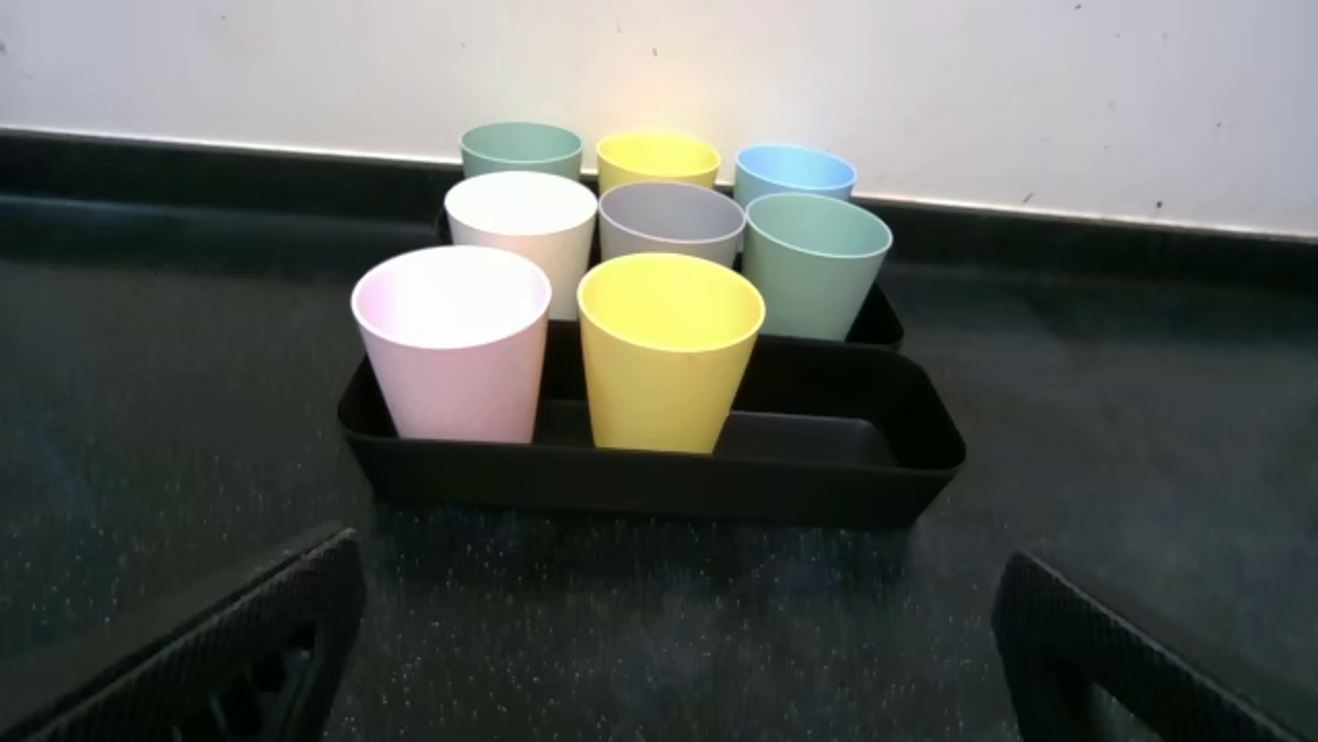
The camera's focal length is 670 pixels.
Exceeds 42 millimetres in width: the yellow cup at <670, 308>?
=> yes
